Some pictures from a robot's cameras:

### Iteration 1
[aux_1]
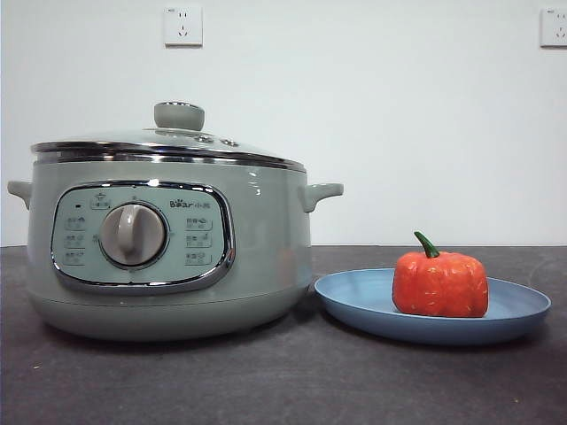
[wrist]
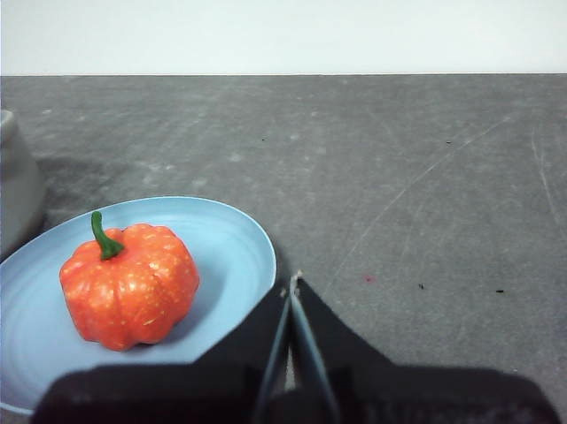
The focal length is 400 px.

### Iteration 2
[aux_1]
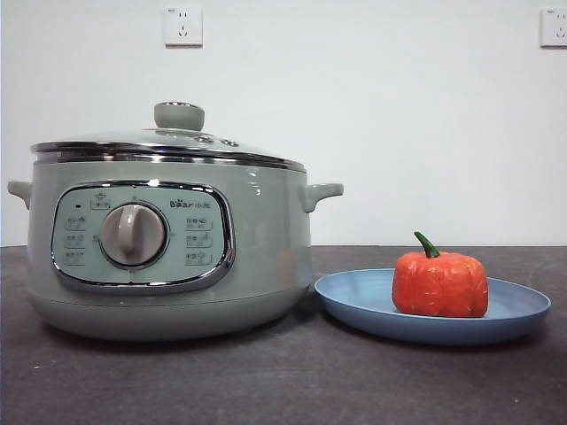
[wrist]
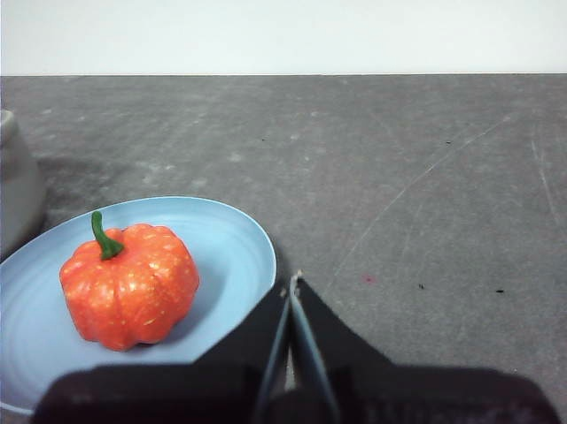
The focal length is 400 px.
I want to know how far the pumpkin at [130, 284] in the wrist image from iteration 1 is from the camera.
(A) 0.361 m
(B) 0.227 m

B

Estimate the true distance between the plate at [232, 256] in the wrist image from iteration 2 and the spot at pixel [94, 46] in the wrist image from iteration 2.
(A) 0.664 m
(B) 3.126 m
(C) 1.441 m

A

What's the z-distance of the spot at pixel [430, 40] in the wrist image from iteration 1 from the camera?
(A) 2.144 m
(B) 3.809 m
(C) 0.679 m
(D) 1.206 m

C

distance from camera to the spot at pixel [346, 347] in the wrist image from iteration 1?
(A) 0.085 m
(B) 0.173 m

A

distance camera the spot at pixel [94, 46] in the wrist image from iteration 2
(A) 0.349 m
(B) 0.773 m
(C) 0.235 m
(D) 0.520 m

B

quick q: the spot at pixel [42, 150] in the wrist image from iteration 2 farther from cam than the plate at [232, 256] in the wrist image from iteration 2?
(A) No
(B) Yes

B

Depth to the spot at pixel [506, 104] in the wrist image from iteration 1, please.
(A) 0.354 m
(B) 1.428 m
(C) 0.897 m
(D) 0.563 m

D

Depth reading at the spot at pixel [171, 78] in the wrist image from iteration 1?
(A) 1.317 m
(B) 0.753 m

B

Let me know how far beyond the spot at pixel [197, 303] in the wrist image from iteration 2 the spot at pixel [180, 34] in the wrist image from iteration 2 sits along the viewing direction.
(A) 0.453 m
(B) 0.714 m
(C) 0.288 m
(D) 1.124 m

A

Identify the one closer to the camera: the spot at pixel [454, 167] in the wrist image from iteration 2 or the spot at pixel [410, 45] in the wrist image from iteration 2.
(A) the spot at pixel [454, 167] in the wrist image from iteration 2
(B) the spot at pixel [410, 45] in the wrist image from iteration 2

A

